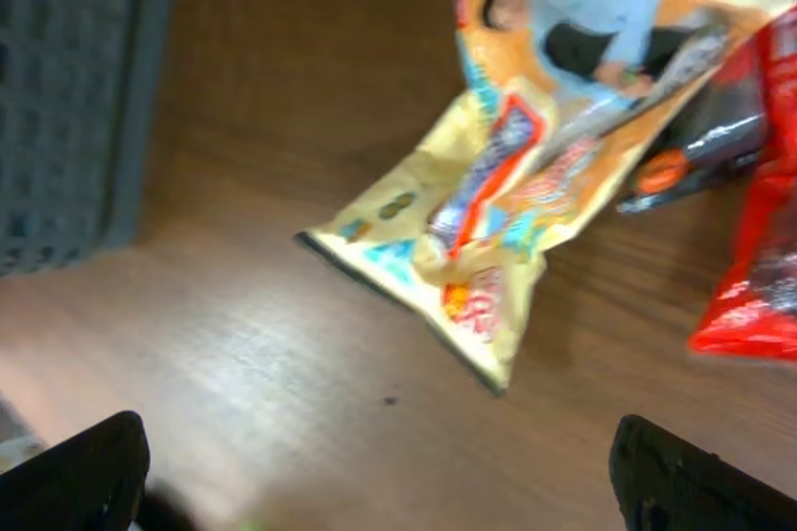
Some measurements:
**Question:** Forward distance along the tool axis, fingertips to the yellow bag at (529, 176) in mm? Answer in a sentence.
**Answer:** Along the tool axis, the yellow bag at (529, 176) sits beyond the tool tip by 127 mm.

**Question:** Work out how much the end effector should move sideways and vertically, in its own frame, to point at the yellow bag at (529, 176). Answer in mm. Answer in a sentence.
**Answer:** The gripper should go 63 mm to the right and 21 mm up.

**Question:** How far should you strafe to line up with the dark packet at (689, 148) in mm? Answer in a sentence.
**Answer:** The horizontal offset in the image from the tool tip to the dark packet at (689, 148) is 128 mm to the right.

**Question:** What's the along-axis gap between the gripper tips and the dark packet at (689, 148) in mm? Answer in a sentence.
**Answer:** The forward offset of the dark packet at (689, 148) from the gripper's fingertips along the approach axis is 127 mm.

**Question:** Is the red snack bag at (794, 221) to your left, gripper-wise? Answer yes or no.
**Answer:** No

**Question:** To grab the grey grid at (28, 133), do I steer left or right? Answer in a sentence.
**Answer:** In the photo, the grey grid at (28, 133) is found to the left of the gripper.

